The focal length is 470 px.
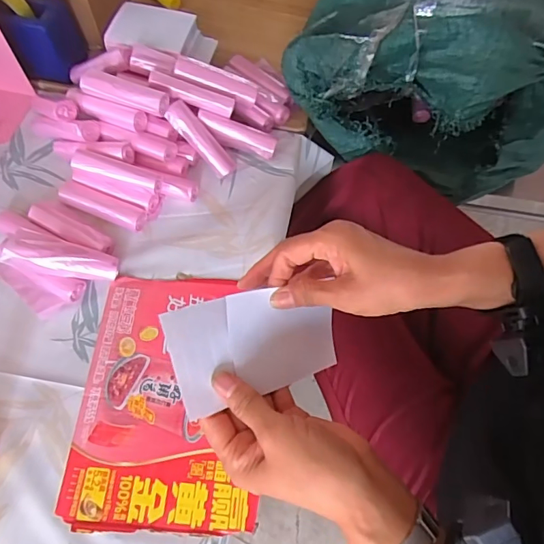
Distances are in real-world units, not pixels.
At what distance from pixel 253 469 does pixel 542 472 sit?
7.92 inches

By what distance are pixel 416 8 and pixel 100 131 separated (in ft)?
1.499

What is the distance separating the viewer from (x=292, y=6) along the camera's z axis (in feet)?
2.732

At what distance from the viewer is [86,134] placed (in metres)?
0.634

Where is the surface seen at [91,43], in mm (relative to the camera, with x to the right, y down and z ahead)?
(-293, -370, 757)

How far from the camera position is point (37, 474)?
491 mm

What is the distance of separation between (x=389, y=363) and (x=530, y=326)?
0.579 feet

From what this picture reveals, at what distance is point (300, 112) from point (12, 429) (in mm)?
563

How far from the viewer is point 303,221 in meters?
0.752

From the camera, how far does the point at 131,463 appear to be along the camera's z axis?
493 millimetres

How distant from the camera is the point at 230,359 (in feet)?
1.163

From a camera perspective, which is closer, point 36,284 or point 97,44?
point 36,284

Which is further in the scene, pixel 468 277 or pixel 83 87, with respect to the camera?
pixel 83 87

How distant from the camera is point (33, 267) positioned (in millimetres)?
554

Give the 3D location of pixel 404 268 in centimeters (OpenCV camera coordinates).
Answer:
(9.6, -0.3, 33.6)

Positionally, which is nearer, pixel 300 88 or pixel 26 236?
pixel 26 236

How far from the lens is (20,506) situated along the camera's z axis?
0.478 m

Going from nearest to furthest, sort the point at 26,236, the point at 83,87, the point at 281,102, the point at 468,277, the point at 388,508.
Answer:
the point at 388,508 < the point at 468,277 < the point at 26,236 < the point at 83,87 < the point at 281,102

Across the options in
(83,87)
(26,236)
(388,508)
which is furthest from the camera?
(83,87)

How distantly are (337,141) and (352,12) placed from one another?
0.723ft

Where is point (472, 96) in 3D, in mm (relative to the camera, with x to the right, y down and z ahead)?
(257, -225, 598)

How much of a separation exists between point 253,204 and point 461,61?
1.064 feet

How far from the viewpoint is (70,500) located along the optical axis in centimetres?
47.6
